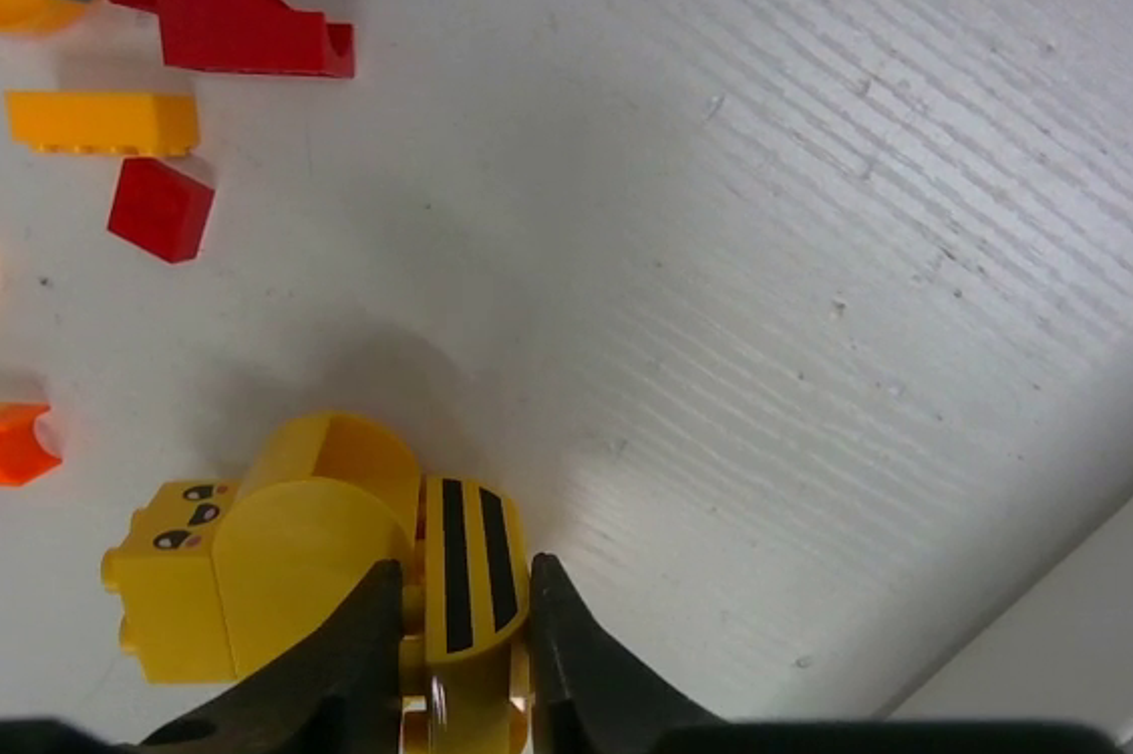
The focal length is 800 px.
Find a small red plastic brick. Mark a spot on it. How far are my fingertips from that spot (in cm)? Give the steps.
Where the fingertips would meet: pixel (470, 575), depth ≈ 14.9 cm
Small red plastic brick: pixel (162, 206), depth ≈ 16.1 cm
Forward = object depth - fingertip depth = 16.1 - 14.9 = 1.2 cm
Right of the fingertips ≈ -6.3 cm
Down from the fingertips ≈ -7.3 cm
Distance = sqrt(forward^2 + right^2 + down^2) = sqrt(1.2^2 + (-6.3)^2 + (-7.3)^2) = 9.7 cm
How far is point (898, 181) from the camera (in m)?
0.14
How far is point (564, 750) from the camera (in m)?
0.07
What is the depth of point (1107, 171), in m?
0.14
